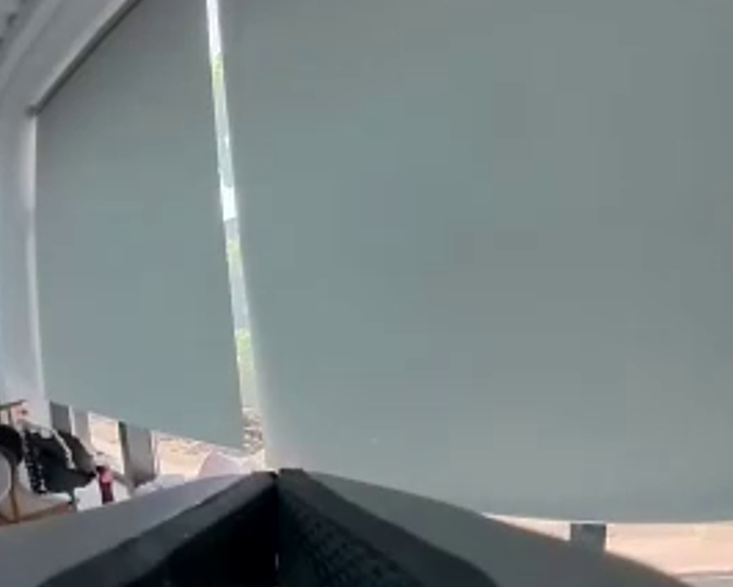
<question>The surface at [53, 274] vs the surface at [238, 161]: is the first one nearer the camera? (Y/N)</question>
<answer>N</answer>
<question>From this vantage point, how far off is the surface at [648, 103]? (Unit: cm) Round it.</question>
<answer>approx. 68 cm</answer>
<question>Compare the surface at [202, 53] with the surface at [362, 155]: which one is closer to the camera?</question>
<answer>the surface at [362, 155]</answer>
<question>Find the depth of the surface at [312, 406]. (Unit: cm) Round it.</question>
<answer>approx. 105 cm</answer>
